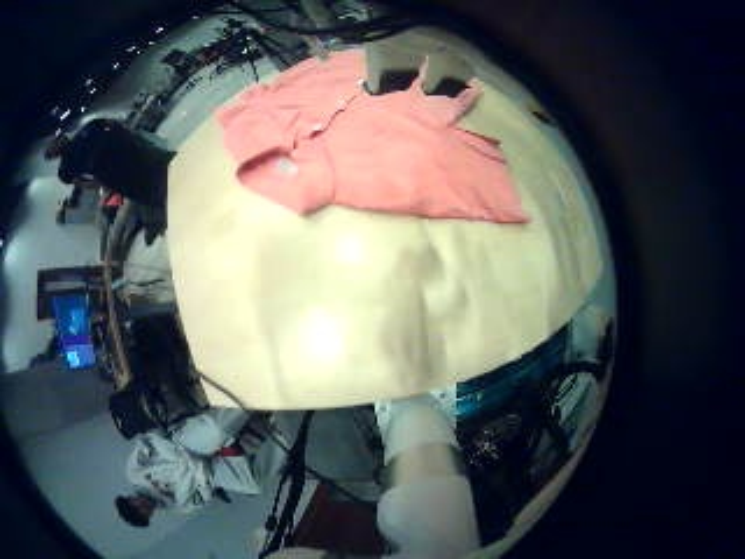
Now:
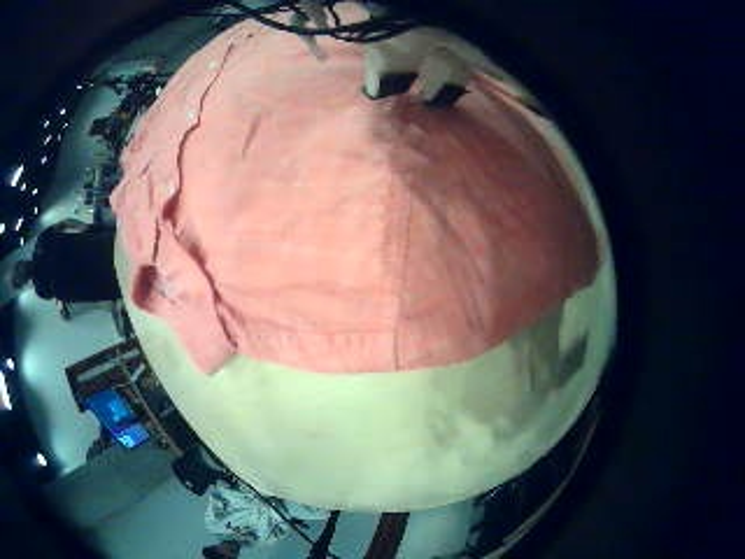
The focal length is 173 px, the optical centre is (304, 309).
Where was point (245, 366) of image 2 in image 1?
[328, 215]
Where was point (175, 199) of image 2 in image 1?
[319, 133]
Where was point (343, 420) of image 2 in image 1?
[378, 247]
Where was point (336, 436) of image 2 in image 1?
[370, 261]
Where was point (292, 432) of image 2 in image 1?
[338, 263]
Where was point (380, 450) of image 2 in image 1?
[394, 274]
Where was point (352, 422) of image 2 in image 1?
[383, 248]
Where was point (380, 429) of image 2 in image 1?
[397, 254]
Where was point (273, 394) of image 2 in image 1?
[339, 232]
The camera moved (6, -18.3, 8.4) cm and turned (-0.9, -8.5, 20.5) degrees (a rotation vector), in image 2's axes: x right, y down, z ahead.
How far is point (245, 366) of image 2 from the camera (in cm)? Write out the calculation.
Same point in image 1: (328, 215)
Lens distortion: too large to triangulate
Depth ≈ 12.7 cm
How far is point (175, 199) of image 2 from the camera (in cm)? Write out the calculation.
Same point in image 1: (319, 133)
Lens distortion: too large to triangulate
Depth ≈ 11.0 cm
